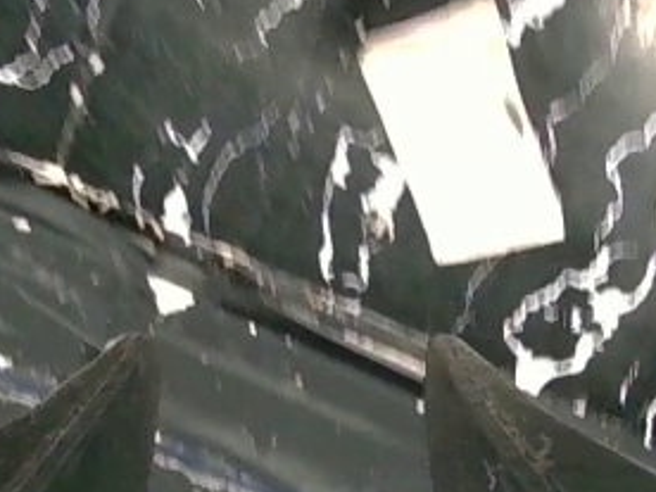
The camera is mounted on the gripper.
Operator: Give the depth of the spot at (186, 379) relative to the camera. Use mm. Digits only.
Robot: 285
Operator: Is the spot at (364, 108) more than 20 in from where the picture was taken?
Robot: no
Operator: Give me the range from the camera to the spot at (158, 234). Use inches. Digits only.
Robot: 10.0
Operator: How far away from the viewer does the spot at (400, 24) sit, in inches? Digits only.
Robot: 8.2
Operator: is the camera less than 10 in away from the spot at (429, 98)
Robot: yes
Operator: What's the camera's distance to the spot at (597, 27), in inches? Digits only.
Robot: 7.9
